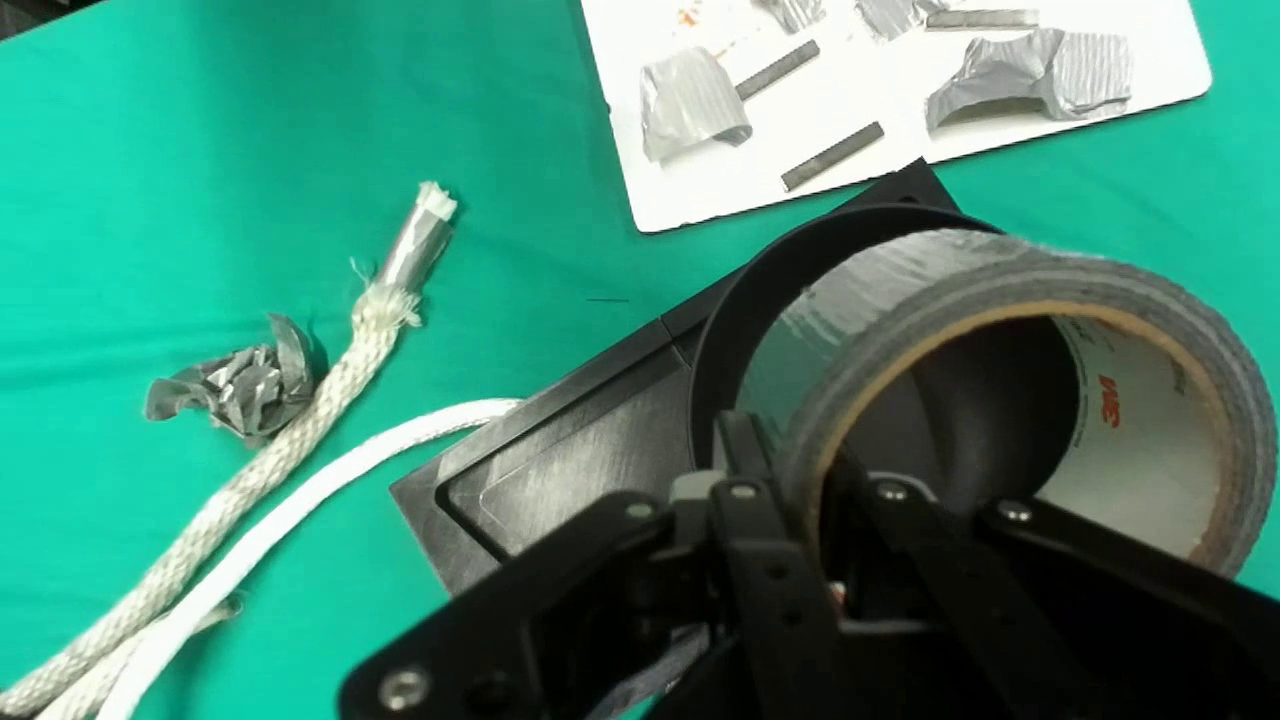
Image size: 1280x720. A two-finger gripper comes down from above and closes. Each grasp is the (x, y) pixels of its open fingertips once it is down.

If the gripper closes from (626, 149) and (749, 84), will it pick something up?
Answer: Yes

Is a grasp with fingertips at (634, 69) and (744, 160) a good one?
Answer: Yes

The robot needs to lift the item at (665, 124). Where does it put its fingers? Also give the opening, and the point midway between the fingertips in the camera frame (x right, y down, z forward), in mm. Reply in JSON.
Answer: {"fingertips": [[623, 110], [770, 107]], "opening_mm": 78, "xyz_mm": [28, -136, 391]}

